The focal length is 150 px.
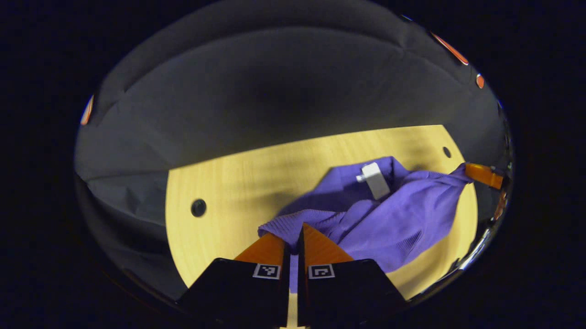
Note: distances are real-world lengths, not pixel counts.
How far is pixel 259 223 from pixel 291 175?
0.15 m

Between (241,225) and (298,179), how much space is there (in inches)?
7.24

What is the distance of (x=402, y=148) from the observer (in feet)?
1.20

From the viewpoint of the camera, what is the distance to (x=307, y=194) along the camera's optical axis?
32.1 cm

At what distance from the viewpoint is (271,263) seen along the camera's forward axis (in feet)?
0.25

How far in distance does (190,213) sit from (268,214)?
0.23m

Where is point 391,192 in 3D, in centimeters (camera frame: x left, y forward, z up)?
(-24.2, 29.2, -6.6)

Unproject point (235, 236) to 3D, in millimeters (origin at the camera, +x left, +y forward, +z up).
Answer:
(133, 290, -182)

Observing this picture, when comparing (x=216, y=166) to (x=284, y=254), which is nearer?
(x=284, y=254)

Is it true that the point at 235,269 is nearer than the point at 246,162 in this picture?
Yes

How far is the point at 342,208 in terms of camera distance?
297mm

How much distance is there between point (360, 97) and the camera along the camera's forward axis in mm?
206

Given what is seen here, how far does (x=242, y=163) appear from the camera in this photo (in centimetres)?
37.2

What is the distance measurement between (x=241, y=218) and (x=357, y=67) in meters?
0.39

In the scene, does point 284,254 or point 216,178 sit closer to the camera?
point 284,254

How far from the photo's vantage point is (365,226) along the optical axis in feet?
0.68

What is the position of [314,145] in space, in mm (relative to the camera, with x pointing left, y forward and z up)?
(-61, 381, 68)

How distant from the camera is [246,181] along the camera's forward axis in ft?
1.16

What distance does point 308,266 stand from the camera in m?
0.07

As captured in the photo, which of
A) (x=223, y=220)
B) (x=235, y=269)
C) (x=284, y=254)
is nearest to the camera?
(x=235, y=269)

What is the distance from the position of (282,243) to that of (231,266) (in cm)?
5.0

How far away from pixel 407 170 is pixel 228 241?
504 millimetres

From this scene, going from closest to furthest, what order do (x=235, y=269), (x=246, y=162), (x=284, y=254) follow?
(x=235, y=269), (x=284, y=254), (x=246, y=162)
